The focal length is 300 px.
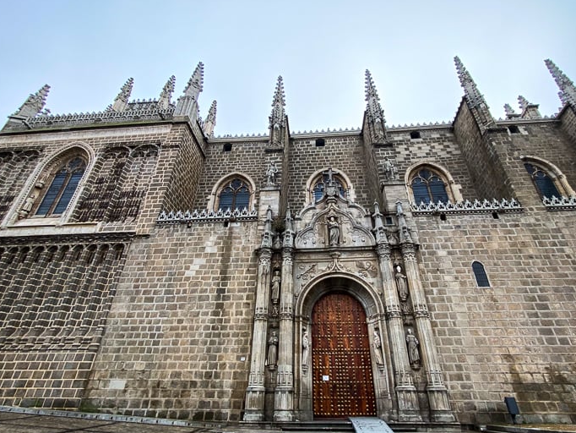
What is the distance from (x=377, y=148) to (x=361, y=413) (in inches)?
453

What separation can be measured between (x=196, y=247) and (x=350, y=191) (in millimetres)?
8869

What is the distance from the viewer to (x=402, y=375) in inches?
366

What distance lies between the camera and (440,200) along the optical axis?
53.4 ft

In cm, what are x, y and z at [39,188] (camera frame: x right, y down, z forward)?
(-1281, -148, 1597)

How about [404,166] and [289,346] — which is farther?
[404,166]

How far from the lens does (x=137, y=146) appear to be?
651 inches

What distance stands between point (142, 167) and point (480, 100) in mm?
18485

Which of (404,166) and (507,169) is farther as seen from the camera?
(404,166)

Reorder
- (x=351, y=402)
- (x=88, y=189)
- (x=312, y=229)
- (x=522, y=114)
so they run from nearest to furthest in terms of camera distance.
(x=351, y=402), (x=312, y=229), (x=88, y=189), (x=522, y=114)

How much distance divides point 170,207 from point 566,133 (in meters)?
22.7

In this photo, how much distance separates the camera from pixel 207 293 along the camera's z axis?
38.2 ft

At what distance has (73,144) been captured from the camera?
1712 cm

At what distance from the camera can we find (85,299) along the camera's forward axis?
12.0 metres

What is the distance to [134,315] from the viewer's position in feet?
37.8

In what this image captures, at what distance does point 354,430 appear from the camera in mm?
7888

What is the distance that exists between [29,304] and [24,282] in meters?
1.14

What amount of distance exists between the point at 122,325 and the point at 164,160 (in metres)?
8.17

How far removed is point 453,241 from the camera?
1160 centimetres

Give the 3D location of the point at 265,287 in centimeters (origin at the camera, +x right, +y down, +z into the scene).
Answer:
(-79, 260, 1098)

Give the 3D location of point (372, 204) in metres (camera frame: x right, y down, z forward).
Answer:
(4.62, -0.68, 16.11)

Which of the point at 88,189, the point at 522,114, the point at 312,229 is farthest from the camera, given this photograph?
the point at 522,114

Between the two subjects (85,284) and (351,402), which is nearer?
(351,402)
